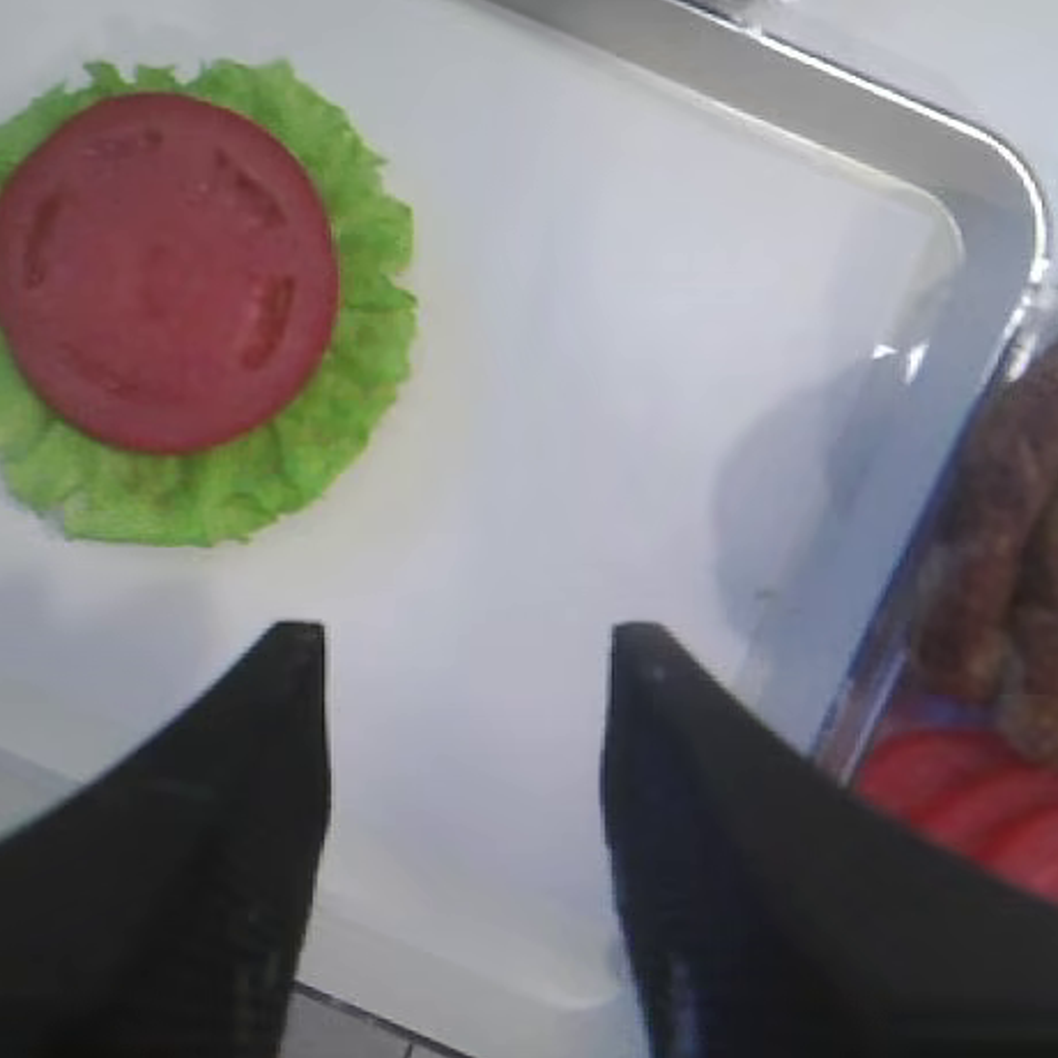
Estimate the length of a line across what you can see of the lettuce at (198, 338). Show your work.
Actual size ≈ 12.2 cm
Edge pixels: (45, 95), (304, 505)
Size in pixels = √((304 - 45)² + (505 - 95)²) = 485 px
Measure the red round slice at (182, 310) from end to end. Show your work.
Actual size ≈ 8.3 cm
Edge pixels: (83, 111), (243, 430)
Size in pixels = √((243 - 83)² + (430 - 111)²) = 357 px
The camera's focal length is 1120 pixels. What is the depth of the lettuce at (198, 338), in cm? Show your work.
Distance = focal length · actual size / size in pixels = 1120 · 12.2 / 485 = 28.2 cm
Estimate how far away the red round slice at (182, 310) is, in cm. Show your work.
Distance = focal length · actual size / size in pixels = 1120 · 8.3 / 357 = 26.0 cm
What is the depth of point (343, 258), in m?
0.273
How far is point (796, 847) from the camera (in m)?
0.074
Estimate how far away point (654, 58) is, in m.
0.291
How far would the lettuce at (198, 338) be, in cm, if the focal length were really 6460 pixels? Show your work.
Distance = focal length · actual size / size in pixels = 6460 · 12.2 / 485 = 162.5 cm
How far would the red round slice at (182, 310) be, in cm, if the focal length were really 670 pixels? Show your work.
Distance = focal length · actual size / size in pixels = 670 · 8.3 / 357 = 15.6 cm
